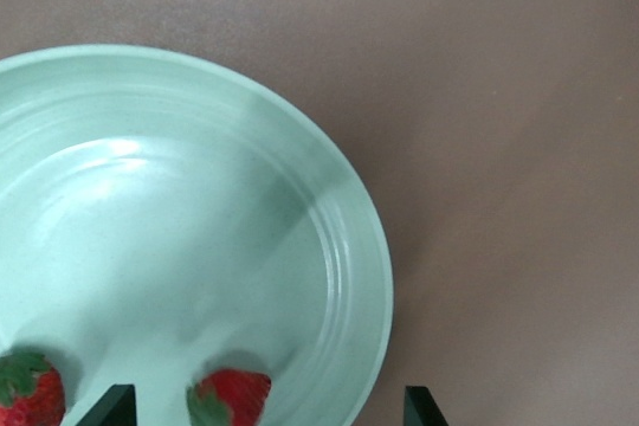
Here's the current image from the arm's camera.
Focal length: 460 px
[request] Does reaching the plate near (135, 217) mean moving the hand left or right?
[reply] Left.
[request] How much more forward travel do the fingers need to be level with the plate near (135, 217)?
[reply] Approx. 0.8 inches.
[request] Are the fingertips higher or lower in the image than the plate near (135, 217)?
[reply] Lower.
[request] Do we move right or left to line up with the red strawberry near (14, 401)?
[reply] Left.
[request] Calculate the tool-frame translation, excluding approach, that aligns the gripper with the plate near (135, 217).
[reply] 2.1 inches to the left and 2.5 inches up.
